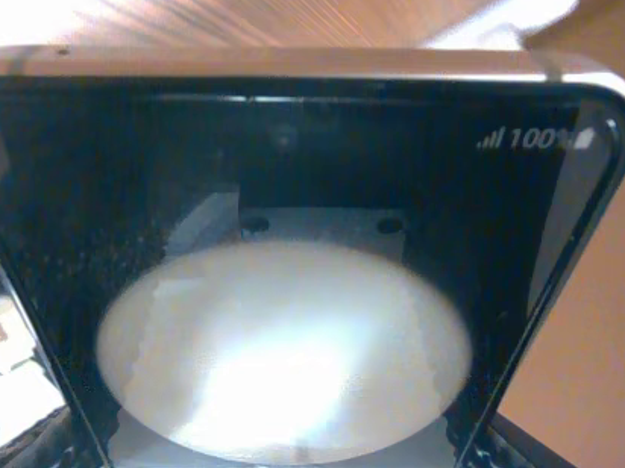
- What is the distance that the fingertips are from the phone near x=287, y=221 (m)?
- 0.050 meters
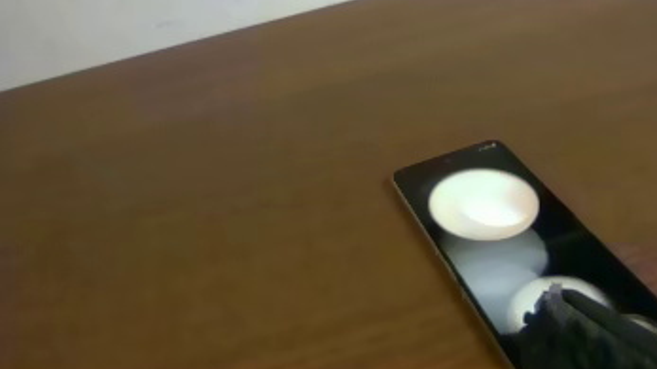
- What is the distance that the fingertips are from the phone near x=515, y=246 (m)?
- 0.247 meters
